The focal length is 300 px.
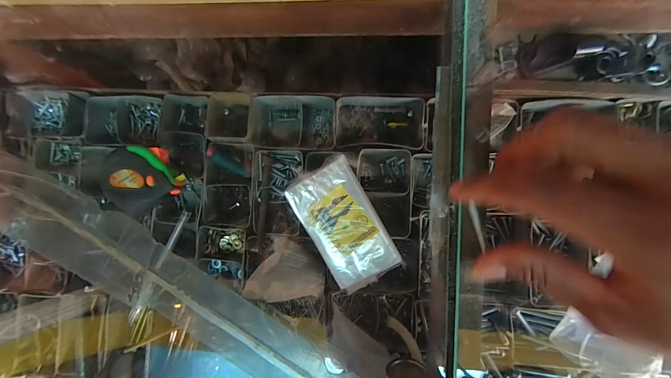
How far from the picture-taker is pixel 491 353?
313 mm

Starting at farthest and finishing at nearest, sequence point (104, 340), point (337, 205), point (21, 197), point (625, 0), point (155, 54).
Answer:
point (155, 54)
point (104, 340)
point (337, 205)
point (21, 197)
point (625, 0)

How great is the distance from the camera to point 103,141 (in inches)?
15.02

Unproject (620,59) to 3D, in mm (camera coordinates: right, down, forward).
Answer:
(195, -89, 204)

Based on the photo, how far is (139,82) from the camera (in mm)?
1167

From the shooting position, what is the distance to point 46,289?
1.235 ft

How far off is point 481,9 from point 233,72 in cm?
121.5

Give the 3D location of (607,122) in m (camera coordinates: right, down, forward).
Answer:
(0.108, -0.027, 0.119)

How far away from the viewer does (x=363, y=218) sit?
305 millimetres

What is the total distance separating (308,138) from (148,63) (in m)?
1.139

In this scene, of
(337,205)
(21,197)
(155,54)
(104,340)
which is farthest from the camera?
(155,54)

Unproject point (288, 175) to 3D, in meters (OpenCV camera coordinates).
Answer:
(-0.055, -0.016, 0.351)

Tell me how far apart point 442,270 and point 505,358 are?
21.2 cm

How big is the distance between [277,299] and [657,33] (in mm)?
368

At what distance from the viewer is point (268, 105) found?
35.2 centimetres

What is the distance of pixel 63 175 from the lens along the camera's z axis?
38.4cm

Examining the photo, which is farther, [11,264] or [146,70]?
[146,70]

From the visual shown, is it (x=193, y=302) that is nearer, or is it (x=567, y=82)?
(x=193, y=302)

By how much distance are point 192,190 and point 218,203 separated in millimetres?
50

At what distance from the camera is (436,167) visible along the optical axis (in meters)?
0.185

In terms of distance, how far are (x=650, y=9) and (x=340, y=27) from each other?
19.8cm

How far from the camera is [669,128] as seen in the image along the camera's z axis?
0.312 meters
